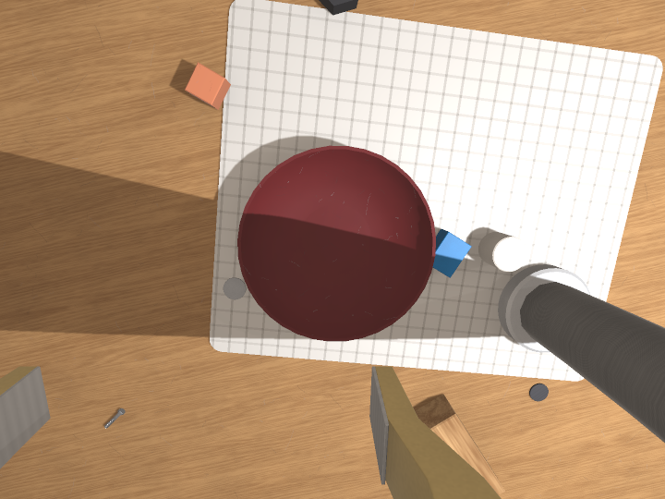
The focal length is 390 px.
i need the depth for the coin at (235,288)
15 in.
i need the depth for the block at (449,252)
15 in.
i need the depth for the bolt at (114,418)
16 in.
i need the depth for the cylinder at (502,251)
14 in.
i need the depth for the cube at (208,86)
13 in.
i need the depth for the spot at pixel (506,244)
14 in.
